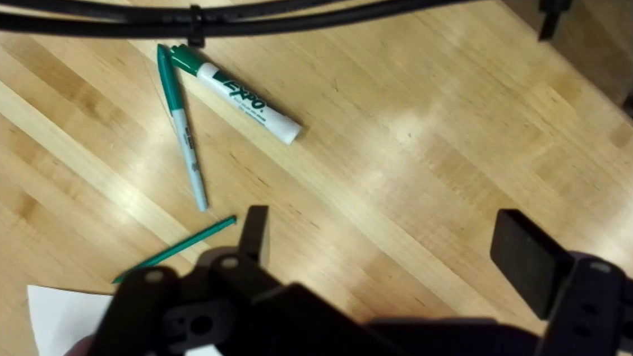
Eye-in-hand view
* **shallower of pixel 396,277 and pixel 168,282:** pixel 168,282
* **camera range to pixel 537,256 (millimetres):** 132
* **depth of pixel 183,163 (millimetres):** 364
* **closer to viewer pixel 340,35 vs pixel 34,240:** pixel 340,35
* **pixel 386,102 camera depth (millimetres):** 331
